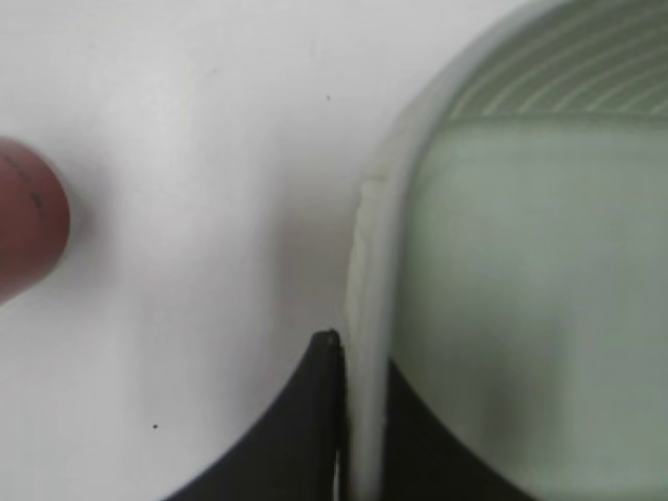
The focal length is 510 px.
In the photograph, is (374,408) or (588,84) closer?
(374,408)

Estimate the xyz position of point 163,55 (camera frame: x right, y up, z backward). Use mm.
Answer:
(-62, 64, -184)

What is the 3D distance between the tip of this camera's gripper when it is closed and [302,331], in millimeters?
83

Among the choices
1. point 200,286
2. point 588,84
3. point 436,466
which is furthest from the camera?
point 200,286

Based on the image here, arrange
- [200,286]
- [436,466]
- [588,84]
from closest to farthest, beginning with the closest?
[436,466] < [588,84] < [200,286]

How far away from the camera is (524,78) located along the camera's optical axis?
0.562ft

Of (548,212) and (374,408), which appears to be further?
(548,212)

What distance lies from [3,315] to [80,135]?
2.86 inches

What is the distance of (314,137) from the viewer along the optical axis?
19.2 centimetres

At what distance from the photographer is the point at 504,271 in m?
0.184

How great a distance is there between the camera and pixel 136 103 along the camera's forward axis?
0.607 ft

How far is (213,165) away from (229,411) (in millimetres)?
96

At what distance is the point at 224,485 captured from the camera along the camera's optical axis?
0.064m

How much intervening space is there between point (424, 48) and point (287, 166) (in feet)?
0.220

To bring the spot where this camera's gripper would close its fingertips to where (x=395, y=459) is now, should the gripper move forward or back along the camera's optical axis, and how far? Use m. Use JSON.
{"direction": "back", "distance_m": 0.050}

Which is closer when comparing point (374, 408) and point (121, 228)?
point (374, 408)

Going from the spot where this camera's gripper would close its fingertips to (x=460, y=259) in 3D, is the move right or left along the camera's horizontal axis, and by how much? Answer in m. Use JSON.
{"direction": "right", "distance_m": 0.042}

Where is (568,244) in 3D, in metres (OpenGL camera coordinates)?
(0.083, -0.003, -0.184)

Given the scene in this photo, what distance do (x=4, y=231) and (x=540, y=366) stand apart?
0.184 metres

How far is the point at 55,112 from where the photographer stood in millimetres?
183

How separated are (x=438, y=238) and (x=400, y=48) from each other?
72 millimetres

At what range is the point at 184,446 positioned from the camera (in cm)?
20.3

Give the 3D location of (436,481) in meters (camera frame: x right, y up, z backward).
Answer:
(0.013, -0.031, -0.065)

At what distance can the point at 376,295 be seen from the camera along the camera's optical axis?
18.5 cm

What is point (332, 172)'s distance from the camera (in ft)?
0.637

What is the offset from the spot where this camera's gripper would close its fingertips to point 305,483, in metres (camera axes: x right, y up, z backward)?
(-0.006, 0.001, 0.055)

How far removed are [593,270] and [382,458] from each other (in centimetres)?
14.5
